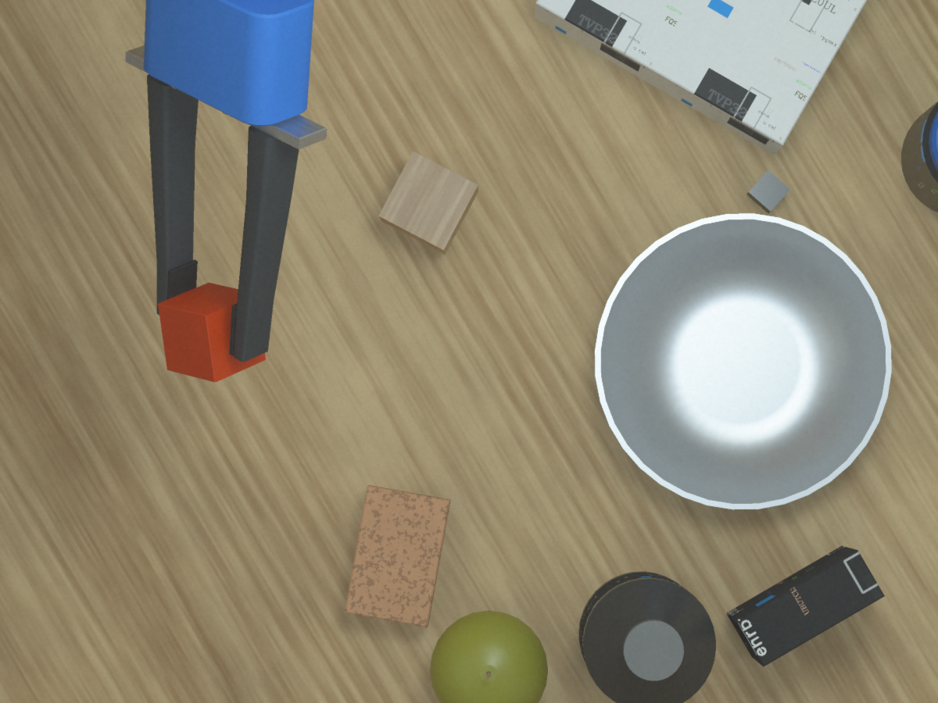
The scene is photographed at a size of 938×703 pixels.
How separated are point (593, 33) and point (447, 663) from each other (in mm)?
344

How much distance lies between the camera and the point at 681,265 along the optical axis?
1758mm

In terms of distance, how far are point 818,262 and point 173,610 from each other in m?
0.399

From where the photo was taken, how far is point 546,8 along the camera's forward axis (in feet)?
5.646

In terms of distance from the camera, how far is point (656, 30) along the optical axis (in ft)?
5.641

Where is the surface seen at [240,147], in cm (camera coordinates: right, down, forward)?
(-12.6, -11.2, 177.9)

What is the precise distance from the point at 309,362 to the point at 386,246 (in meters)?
0.077

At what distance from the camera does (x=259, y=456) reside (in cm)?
177.3

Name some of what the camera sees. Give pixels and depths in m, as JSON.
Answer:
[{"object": "bottle", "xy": [646, 640], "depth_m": 1.614}]

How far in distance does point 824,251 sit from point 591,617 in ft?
0.802

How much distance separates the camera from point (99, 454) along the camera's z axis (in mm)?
1774

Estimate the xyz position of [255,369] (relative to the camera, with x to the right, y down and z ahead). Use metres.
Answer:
(-0.117, 0.010, 1.775)

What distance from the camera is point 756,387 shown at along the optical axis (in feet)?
5.797

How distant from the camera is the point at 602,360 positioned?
1.739 meters

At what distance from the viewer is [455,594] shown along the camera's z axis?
176.9 centimetres

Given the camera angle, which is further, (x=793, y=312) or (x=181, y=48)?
(x=793, y=312)

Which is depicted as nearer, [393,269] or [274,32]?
[274,32]
